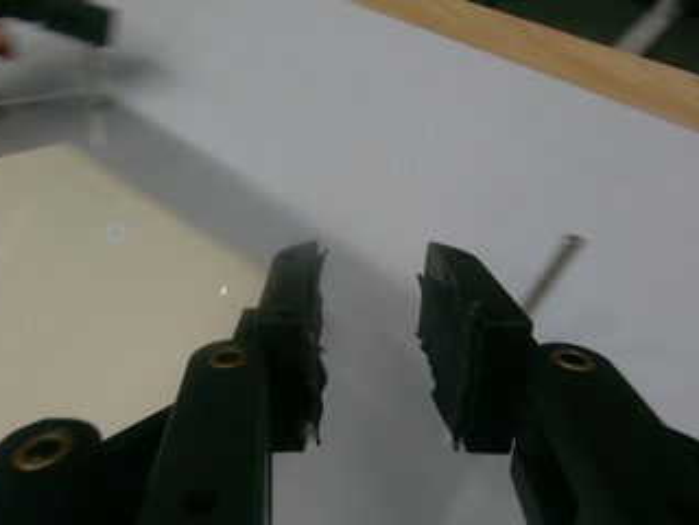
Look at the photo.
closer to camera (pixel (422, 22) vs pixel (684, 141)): pixel (684, 141)
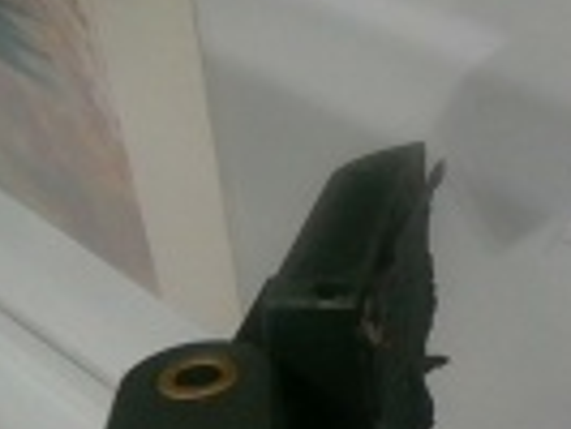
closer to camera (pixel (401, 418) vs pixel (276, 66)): pixel (401, 418)
